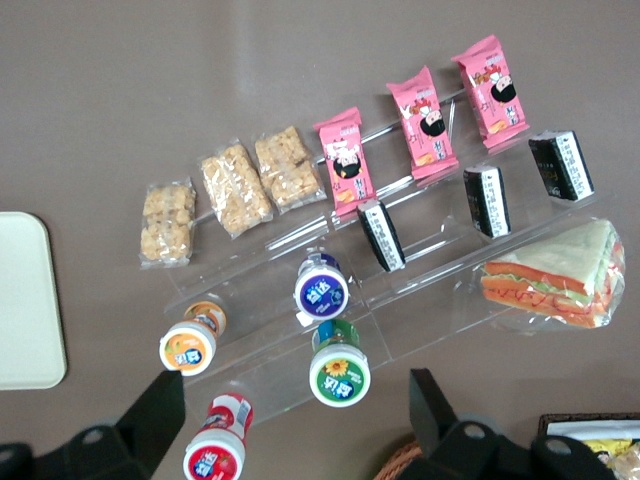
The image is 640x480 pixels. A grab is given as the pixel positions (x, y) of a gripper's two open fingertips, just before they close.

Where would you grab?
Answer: [[387, 145], [450, 119]]

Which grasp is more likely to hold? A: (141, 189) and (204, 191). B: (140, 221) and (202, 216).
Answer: B

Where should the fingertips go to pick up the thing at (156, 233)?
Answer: [[139, 224], [203, 223]]

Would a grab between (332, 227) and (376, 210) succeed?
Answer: No

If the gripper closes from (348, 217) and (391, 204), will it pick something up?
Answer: Yes

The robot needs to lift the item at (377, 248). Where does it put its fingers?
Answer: [[358, 242], [399, 223]]

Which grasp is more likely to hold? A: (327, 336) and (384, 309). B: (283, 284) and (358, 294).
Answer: B

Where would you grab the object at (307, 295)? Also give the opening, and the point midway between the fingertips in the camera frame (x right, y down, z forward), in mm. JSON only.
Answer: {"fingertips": [[288, 288], [355, 283]], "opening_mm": 74, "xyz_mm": [-3, 50, 422]}

